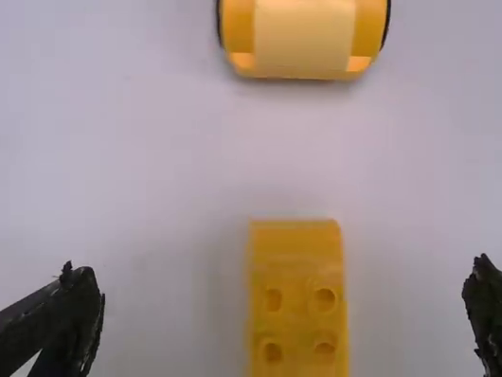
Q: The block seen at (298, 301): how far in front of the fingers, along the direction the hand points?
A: 0.013 metres from the fingertips.
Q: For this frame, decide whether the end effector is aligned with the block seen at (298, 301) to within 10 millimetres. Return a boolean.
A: False
